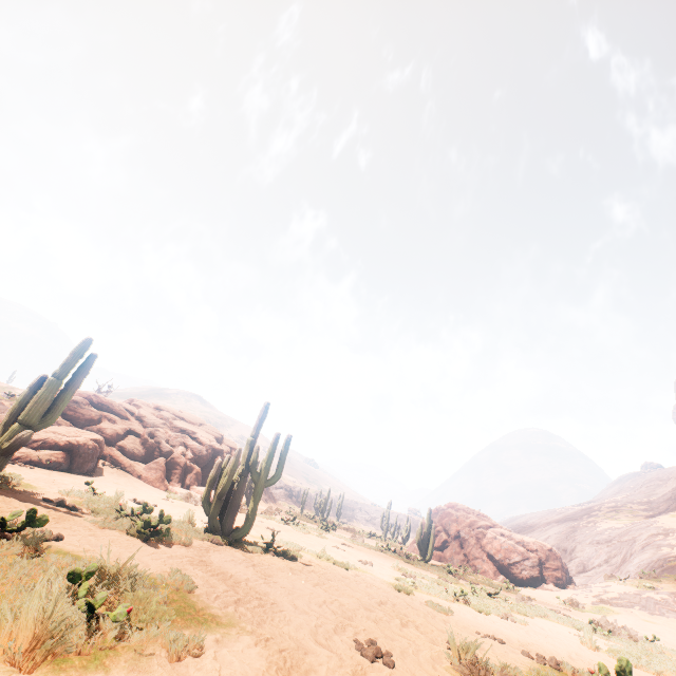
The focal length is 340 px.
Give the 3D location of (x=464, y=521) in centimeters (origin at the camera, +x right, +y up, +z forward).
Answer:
(1057, -1535, 2831)

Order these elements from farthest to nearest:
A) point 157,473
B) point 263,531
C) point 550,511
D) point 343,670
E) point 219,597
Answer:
point 550,511 > point 157,473 > point 263,531 > point 219,597 > point 343,670

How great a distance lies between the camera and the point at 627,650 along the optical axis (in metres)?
9.74

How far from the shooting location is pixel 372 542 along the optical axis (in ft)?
88.0

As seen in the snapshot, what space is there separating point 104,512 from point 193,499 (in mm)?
7950

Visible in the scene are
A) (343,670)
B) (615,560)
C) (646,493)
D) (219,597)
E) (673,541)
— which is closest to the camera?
(343,670)

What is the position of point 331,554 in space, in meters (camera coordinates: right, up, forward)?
(-0.25, -7.92, 12.39)

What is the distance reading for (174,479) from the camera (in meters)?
17.9

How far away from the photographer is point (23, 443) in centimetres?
714

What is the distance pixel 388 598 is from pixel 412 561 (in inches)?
442

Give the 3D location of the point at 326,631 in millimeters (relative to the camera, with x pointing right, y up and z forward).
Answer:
(-148, -3923, 4523)

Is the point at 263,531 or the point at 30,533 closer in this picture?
the point at 30,533

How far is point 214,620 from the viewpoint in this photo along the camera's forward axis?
383 centimetres

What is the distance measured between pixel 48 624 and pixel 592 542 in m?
54.8

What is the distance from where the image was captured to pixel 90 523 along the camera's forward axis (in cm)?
657

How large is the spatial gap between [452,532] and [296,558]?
23.4 m

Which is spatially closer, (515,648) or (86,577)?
(86,577)

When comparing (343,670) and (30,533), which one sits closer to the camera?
(343,670)

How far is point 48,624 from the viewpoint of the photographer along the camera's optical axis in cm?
233

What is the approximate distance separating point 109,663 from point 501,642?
7314 mm

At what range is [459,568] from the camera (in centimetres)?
2448

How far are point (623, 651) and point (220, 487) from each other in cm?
1196

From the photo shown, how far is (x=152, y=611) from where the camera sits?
3.33 m
